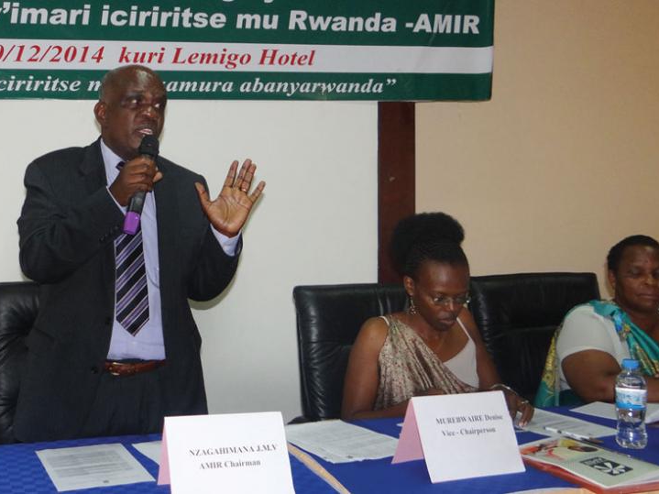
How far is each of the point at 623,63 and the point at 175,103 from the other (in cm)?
206

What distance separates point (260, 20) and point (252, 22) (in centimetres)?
3

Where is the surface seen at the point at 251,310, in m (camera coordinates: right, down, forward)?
(-0.30, 0.25, 3.42)

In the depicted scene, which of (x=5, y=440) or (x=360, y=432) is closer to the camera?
(x=360, y=432)

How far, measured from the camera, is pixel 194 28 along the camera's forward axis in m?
3.21

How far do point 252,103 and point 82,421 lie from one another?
1.55 m

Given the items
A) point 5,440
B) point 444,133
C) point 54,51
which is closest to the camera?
point 5,440

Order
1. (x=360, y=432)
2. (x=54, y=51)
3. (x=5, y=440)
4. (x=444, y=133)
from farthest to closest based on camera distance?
(x=444, y=133) → (x=54, y=51) → (x=5, y=440) → (x=360, y=432)

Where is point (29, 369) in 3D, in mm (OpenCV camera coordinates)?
(-767, 314, 2242)

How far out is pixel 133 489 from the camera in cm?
163

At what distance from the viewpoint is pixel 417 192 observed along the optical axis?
143 inches

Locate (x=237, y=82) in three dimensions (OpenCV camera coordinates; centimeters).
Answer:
(-34, -62, 329)

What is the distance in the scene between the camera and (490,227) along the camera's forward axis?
12.4 ft

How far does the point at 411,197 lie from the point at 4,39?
5.44ft

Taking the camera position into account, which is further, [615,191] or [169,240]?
[615,191]

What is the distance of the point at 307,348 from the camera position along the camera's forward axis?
103 inches

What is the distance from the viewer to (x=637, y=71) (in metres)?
3.99

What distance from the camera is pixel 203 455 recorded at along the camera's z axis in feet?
5.01

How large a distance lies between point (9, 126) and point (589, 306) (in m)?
2.08

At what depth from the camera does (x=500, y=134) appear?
3787 mm

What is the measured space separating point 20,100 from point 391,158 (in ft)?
4.72

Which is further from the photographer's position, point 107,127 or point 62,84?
point 62,84

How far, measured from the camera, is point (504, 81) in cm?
379
